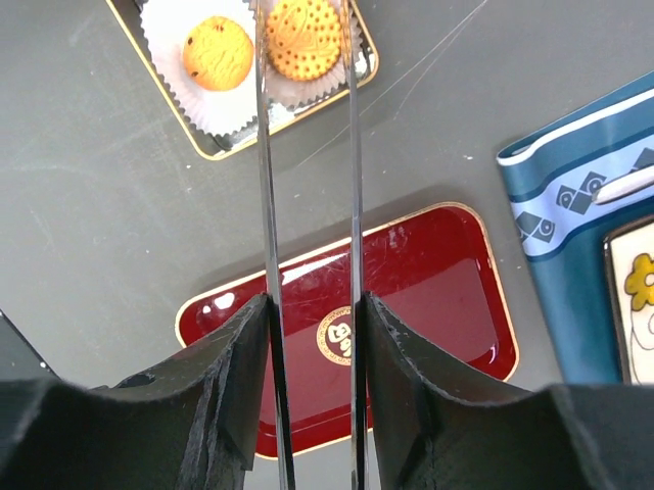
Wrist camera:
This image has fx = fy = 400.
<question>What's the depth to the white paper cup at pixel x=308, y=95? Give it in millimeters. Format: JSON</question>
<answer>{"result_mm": 245}</answer>
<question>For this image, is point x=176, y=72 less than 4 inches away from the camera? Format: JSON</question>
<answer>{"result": false}</answer>
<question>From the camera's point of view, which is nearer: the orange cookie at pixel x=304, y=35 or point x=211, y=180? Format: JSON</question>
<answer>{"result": "orange cookie at pixel x=304, y=35"}</answer>
